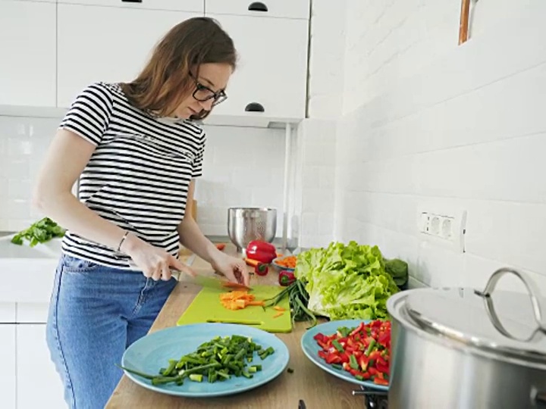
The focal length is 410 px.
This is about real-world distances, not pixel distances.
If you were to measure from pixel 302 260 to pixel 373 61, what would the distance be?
0.78 meters

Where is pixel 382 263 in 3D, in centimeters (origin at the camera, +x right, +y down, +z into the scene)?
(28, 15, 106)

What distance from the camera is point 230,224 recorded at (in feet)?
5.94

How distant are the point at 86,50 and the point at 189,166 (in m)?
0.91

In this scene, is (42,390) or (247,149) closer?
(42,390)

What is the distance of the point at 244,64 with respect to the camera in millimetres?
1738

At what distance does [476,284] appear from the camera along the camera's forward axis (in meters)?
0.80

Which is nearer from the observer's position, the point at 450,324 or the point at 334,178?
the point at 450,324

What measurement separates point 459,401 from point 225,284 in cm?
86

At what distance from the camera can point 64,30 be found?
165cm

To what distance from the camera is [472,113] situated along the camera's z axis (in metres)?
0.82

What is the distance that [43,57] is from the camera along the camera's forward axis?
65.2 inches

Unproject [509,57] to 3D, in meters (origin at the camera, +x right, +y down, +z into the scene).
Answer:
(0.41, -0.25, 0.72)

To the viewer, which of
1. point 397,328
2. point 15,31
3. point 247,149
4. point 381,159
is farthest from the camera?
point 247,149

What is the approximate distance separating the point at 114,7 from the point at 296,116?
0.87m

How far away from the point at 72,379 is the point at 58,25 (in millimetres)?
1394

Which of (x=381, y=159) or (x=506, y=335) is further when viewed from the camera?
(x=381, y=159)

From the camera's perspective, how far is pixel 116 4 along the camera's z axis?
1.67 m

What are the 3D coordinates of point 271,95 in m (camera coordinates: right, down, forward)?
(-0.01, -0.48, 1.78)

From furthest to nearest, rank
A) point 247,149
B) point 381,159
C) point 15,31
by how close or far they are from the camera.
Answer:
1. point 247,149
2. point 15,31
3. point 381,159

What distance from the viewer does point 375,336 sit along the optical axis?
0.68m

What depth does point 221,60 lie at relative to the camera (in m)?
1.04

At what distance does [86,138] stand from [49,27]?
1073 millimetres
